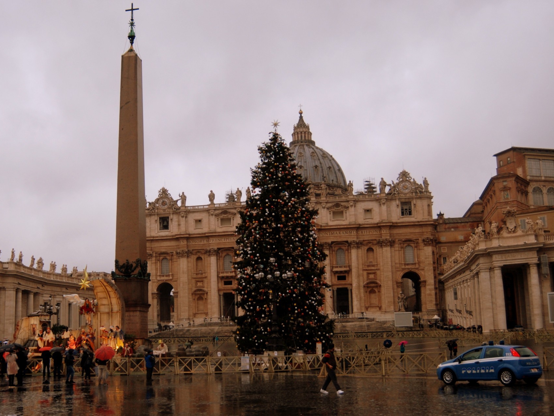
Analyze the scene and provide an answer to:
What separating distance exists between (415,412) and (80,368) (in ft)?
55.3

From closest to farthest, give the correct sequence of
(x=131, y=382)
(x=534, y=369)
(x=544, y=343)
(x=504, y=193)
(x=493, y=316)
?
(x=534, y=369) < (x=131, y=382) < (x=544, y=343) < (x=493, y=316) < (x=504, y=193)

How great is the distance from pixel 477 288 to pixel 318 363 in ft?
94.2

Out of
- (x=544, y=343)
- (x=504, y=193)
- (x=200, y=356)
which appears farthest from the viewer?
(x=504, y=193)

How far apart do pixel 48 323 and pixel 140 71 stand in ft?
42.7

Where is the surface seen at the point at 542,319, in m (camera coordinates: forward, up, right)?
(43.18, -7.28, 17.37)

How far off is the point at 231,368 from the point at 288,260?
5942mm

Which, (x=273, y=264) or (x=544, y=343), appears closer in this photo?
(x=273, y=264)

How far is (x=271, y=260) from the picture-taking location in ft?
85.3

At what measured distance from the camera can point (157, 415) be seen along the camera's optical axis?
13.3 m

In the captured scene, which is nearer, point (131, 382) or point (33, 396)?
point (33, 396)

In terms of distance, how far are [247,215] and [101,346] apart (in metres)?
10.6

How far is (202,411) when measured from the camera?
1387 cm

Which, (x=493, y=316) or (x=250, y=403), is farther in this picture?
(x=493, y=316)

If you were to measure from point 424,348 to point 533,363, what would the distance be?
20822 mm

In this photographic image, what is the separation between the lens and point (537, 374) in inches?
695

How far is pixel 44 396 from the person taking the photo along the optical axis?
17.4 meters

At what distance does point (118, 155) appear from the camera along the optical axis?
26.0m

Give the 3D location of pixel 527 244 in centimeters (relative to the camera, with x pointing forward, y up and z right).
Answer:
(4400, -244, 1675)

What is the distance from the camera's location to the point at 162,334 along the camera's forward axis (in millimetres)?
67804

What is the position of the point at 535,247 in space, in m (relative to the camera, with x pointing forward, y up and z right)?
(43.80, -2.62, 17.16)

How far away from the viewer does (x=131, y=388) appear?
62.4ft

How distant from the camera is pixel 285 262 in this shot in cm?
2841
